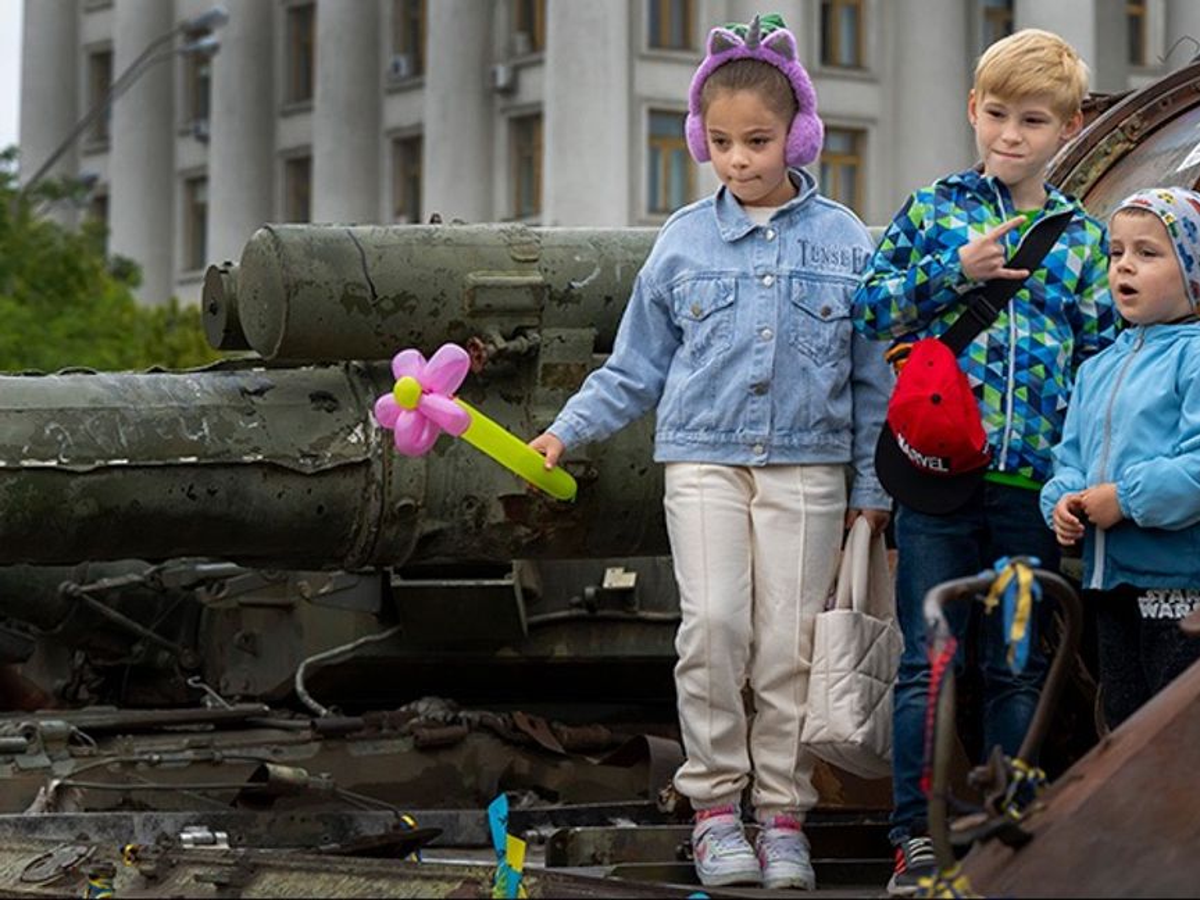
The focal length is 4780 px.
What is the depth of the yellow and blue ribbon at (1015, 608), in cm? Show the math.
Edge pixels: (1029, 557), (1012, 673)
Actual size ≈ 17.3 cm
Apparent size = √((1029 - 1012)² + (673 - 557)²) = 117 px
Depth = focal length × actual size / apparent size = 4780 × 17.3 / 117 = 706.8 cm
